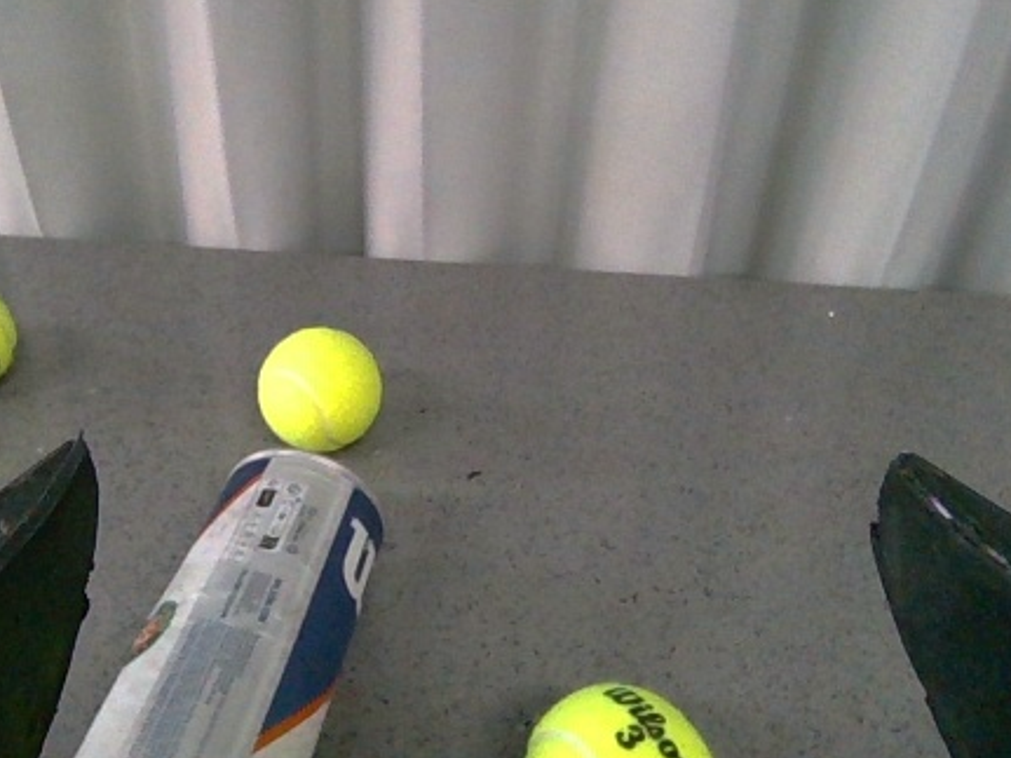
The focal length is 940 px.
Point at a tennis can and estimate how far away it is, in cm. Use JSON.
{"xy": [242, 641], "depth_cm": 32.0}
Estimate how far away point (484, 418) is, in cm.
55.7
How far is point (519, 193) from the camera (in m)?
0.71
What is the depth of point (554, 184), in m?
0.72
